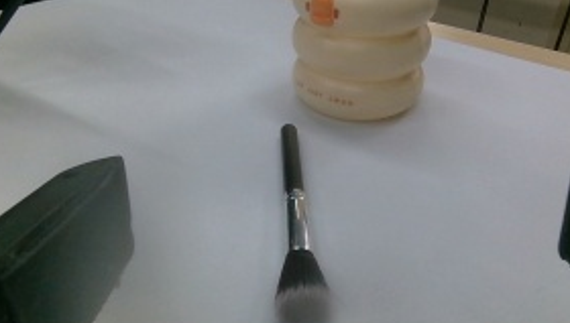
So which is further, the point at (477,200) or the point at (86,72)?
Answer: The point at (86,72), by depth.
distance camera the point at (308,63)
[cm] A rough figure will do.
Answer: 31 cm.
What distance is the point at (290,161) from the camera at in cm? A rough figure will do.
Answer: 27 cm.
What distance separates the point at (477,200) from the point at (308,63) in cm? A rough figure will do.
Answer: Around 15 cm.
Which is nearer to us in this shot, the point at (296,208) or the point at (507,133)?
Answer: That would be the point at (296,208).
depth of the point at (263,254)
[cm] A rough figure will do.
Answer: About 22 cm from the camera.
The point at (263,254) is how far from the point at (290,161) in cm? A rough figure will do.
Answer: Around 7 cm.
